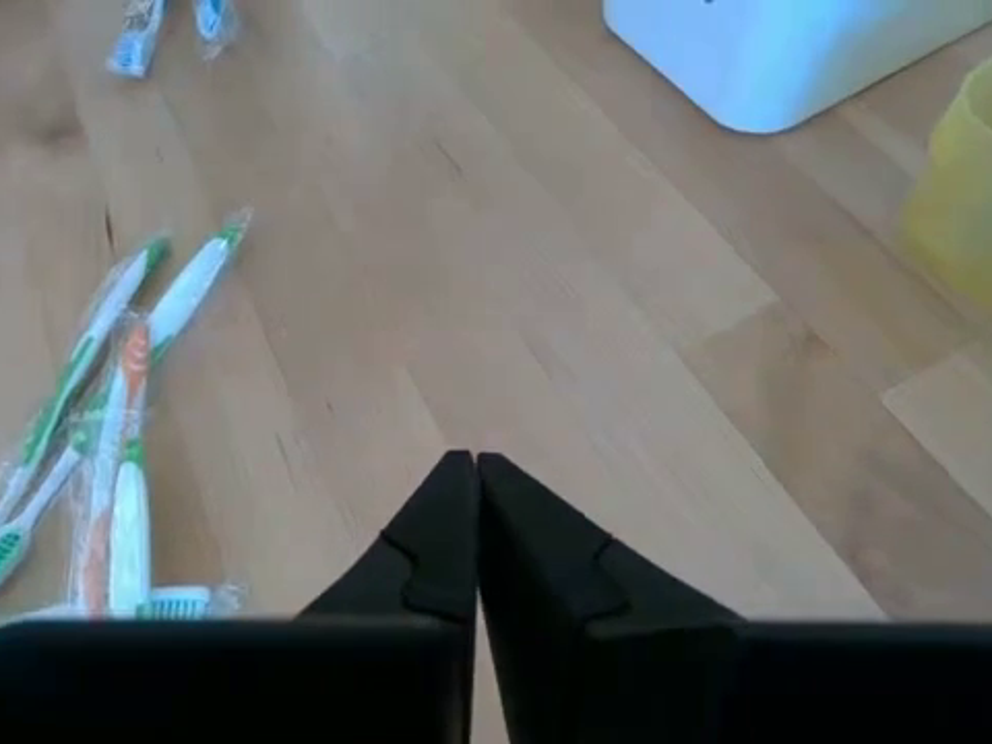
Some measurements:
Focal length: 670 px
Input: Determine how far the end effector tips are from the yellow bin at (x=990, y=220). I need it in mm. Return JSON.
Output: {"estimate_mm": 221}
